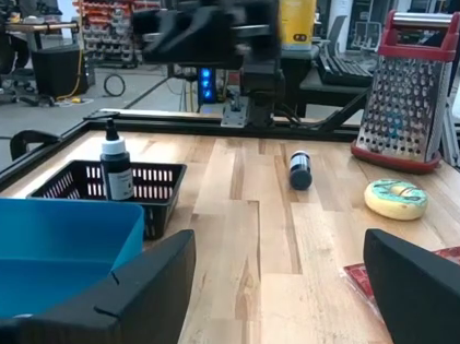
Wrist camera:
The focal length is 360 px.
Q: Camera's-eye view: which sideways move, left or right, would carry the gripper clear of the small dark bottle seen at (302,177)?
A: Left.
Q: If the photo were rotated a quarter turn clockwise, would the small dark bottle seen at (302,177) end up nearer the bottom or top?
A: Bottom.
